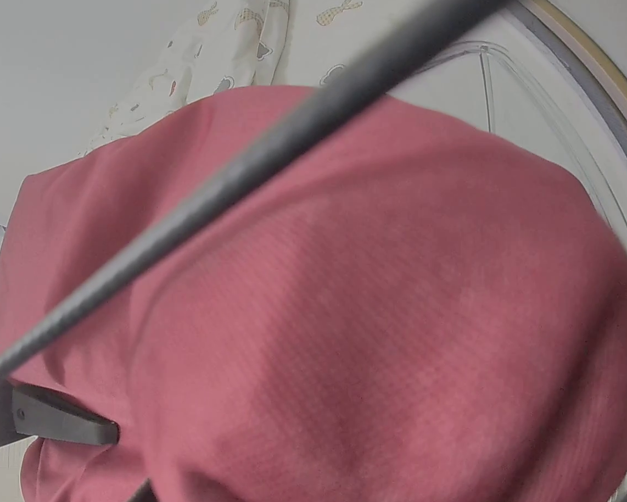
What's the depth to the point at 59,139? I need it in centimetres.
100.8
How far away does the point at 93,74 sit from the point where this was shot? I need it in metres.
0.794
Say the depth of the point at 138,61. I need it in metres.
0.811
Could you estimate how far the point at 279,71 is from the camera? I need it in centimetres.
40.1
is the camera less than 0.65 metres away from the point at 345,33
yes
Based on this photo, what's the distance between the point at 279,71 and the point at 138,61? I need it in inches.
32.0
